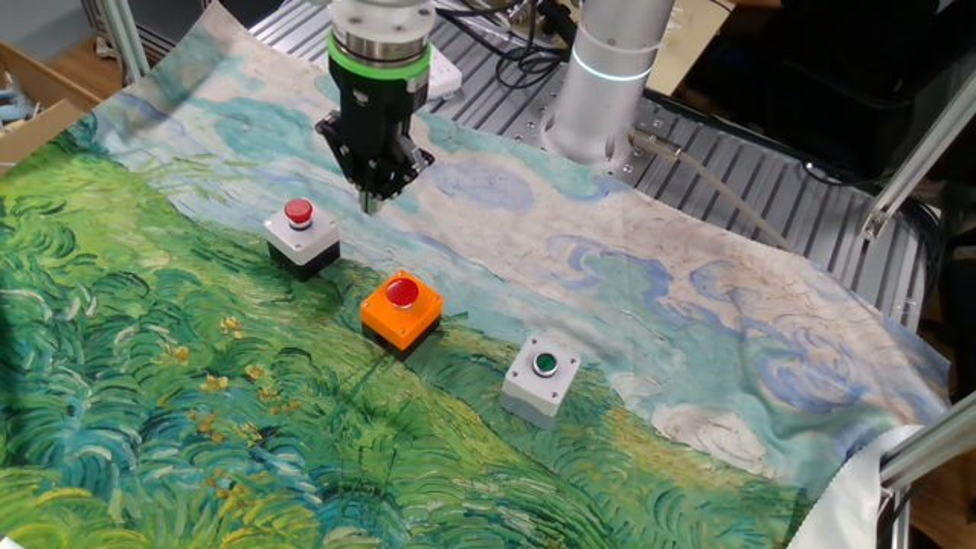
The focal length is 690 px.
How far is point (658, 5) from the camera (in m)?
0.928
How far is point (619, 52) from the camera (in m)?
0.983
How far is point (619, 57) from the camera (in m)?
0.989
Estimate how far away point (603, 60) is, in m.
1.001
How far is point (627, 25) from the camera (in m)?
0.949
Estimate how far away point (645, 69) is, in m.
1.026
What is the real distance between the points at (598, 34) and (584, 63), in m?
0.056
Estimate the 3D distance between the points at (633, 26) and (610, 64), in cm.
6.8
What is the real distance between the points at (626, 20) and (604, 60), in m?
0.069
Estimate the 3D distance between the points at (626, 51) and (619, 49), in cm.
0.9
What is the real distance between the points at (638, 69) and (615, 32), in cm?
7.5
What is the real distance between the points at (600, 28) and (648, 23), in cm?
6.7
